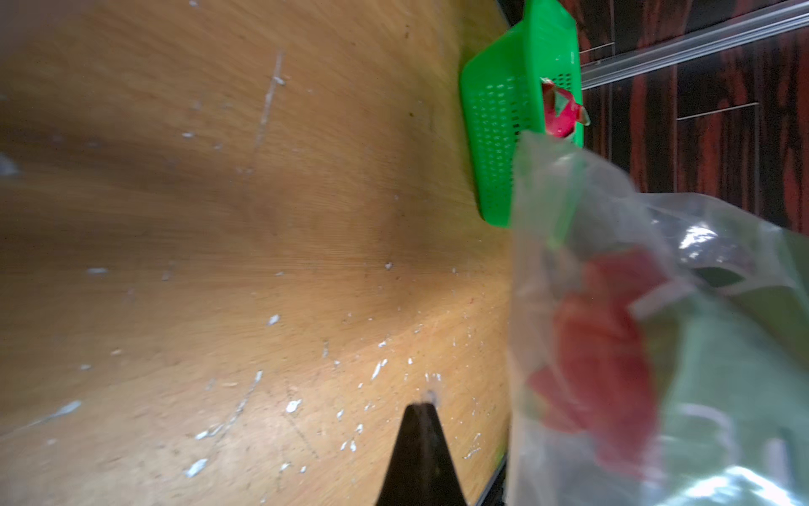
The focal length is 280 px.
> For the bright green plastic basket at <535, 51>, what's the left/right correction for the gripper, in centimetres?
right: 11.2
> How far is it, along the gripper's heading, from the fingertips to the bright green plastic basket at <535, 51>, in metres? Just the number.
0.252
